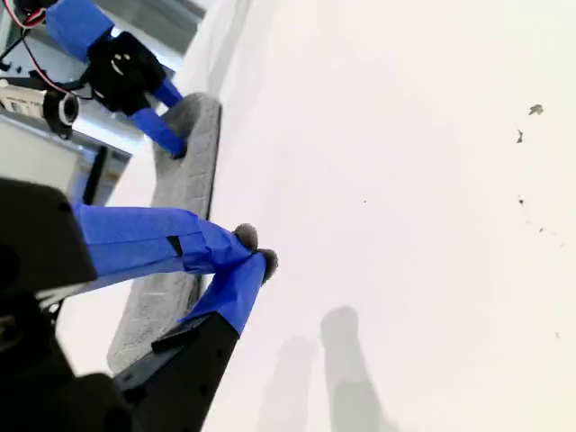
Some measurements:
Query: Straight-line distance, the spot at (374, 359) to the spot at (244, 139) in cm?
Result: 19.3 cm
Query: Okay, the towel @ (191, 166) versus the spot at (476, 46): which one's closer to the camera?
Result: The spot at (476, 46)
Query: depth of the spot at (483, 125)
In cm, please.
Result: 12.5 cm
Query: Range to the spot at (374, 359) in cm?
Result: 12.9 cm
Query: Could you check which is nearer to the camera, the spot at (220, 74) or the spot at (448, 174)?
Result: The spot at (448, 174)
Query: Is the distance from the camera to the spot at (359, 270) greater than the distance to the spot at (244, 139)?
Result: No
